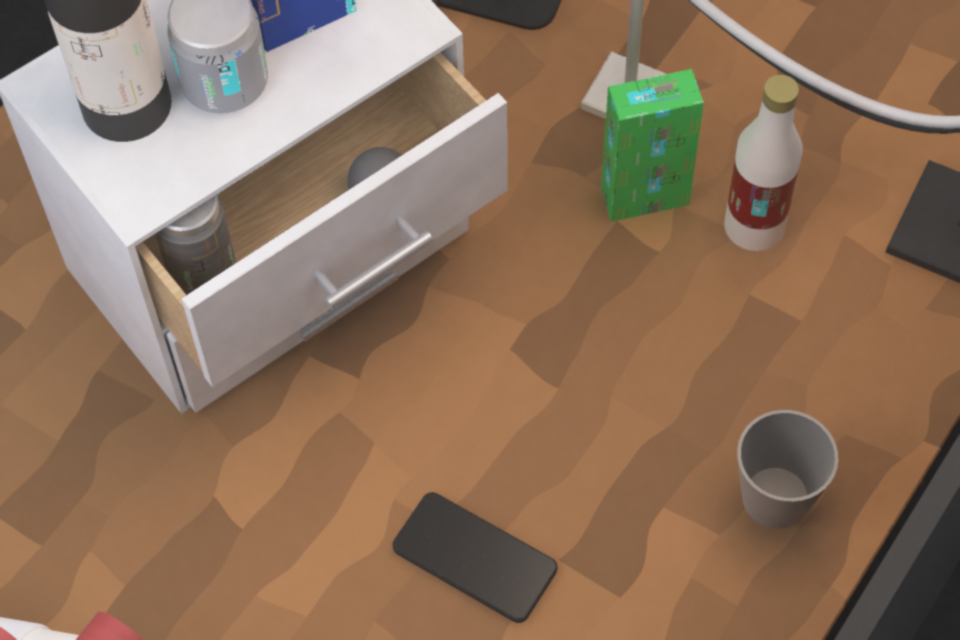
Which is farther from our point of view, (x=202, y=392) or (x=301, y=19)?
(x=202, y=392)

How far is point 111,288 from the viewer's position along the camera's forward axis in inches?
72.51

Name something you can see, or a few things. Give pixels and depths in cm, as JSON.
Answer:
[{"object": "jar", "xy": [217, 53], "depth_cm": 163.9}, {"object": "phone", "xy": [475, 557], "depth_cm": 183.9}]

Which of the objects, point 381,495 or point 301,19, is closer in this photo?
point 301,19

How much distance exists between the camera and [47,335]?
1965 millimetres

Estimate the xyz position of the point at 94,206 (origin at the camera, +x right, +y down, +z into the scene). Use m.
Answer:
(-0.315, -0.093, 1.671)

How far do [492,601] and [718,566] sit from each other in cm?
20.7

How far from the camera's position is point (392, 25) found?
1.755 m

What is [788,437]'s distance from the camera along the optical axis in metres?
1.840

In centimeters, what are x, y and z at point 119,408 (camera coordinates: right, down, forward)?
(-34.0, 8.3, 192.6)

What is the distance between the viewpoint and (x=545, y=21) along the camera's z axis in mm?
2124

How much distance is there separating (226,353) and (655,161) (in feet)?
1.538

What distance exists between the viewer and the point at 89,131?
5.602ft

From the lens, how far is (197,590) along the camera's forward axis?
1837 millimetres

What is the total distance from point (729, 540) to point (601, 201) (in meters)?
0.378

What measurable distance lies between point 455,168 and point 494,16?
16.54 inches

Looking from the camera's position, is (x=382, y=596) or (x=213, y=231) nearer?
(x=213, y=231)

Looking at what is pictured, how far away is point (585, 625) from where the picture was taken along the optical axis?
1.816 meters
